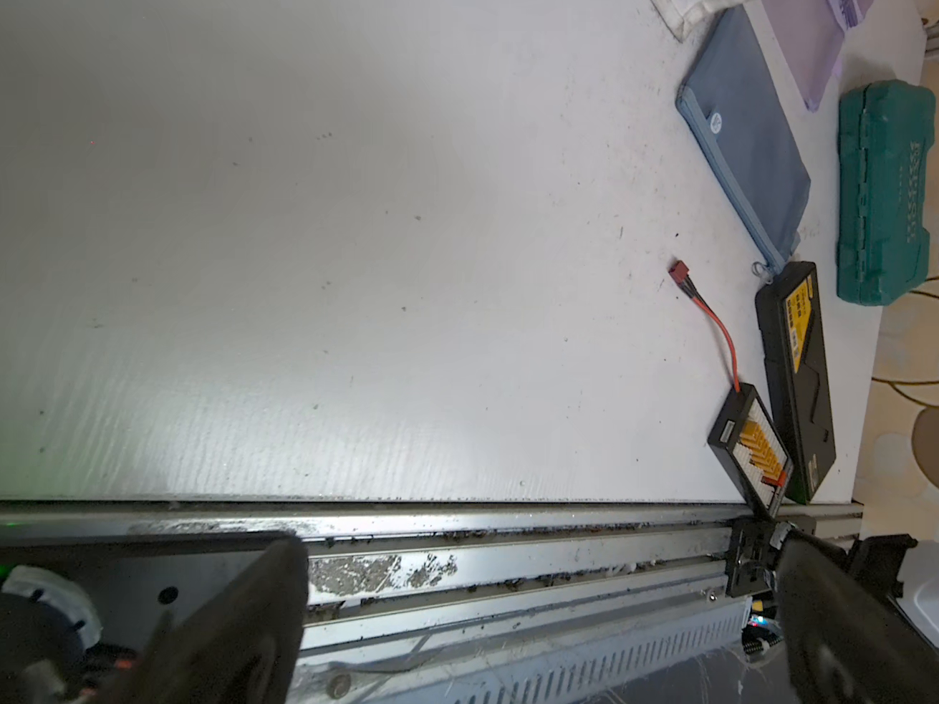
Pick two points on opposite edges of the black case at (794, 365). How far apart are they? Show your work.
Real size ≈ 24.9 cm
Edge pixels: (785, 267), (807, 502)
Size in the image = √((807 - 785)² + (502 - 267)²) = 236 px
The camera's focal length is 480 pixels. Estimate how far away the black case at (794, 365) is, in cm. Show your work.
Distance = focal length × real size / size in the image = 480 × 24.9 / 236 = 50.6 cm
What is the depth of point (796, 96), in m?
0.50
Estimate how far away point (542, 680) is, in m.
0.32
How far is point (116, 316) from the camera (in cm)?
18.1
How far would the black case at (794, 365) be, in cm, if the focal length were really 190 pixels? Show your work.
Distance = focal length × real size / size in the image = 190 × 24.9 / 236 = 20.0 cm
